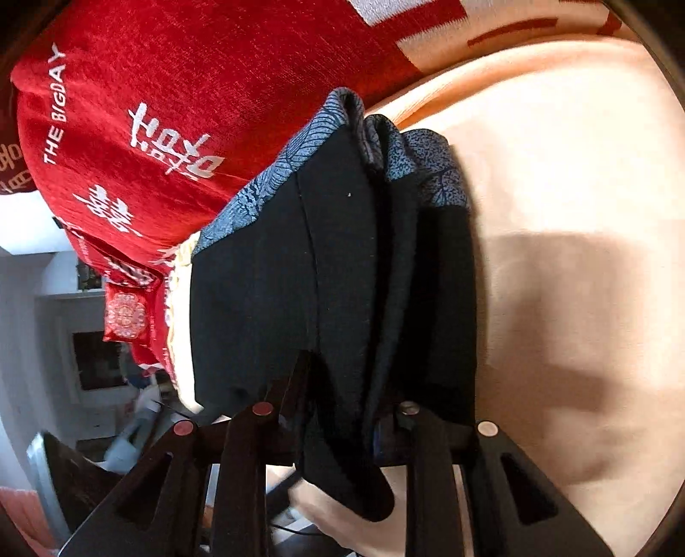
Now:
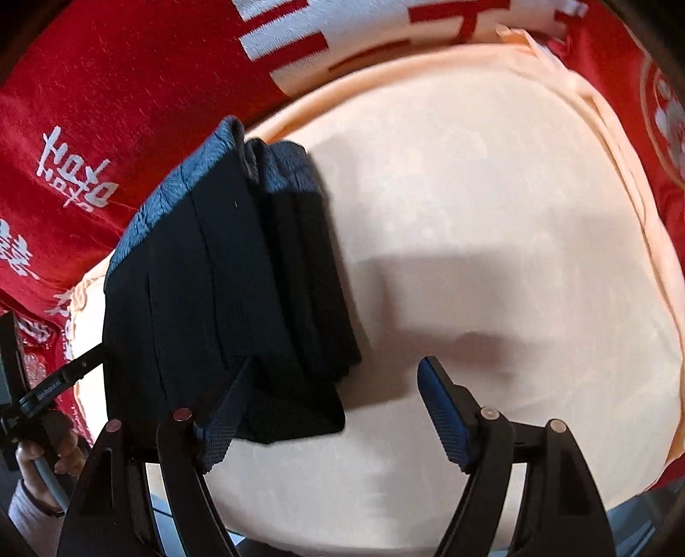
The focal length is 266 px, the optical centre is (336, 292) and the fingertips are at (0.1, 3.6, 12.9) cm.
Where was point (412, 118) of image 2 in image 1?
[570, 114]
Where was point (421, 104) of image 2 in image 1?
[578, 99]
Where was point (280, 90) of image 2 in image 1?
[410, 63]
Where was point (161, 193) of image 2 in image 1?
[267, 170]
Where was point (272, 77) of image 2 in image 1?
[399, 47]
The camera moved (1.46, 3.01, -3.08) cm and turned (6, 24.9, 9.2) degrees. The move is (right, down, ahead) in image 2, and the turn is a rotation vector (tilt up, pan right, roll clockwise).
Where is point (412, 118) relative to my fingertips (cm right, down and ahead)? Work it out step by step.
Same point in image 1: (570, 114)
Lens distortion: too large to triangulate
Depth by eye ≈ 16.4 cm
Right of the camera ≈ 5.8 cm
Down from the camera ≈ -13.3 cm
From the fingertips = (right, down, depth) − fingertips = (5.8, -13.3, 16.4) − (0.1, 3.6, 12.9) = (5.7, -16.9, 3.5) cm
Between the fingers? no
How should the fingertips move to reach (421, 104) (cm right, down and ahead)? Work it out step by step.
Same point in image 1: (578, 99)
Lens distortion: too large to triangulate
Depth by eye ≈ 16.1 cm
Right of the camera ≈ 6.7 cm
Down from the camera ≈ -14.7 cm
From the fingertips = (right, down, depth) − fingertips = (6.7, -14.7, 16.1) − (0.1, 3.6, 12.9) = (6.6, -18.3, 3.2) cm
Between the fingers? no
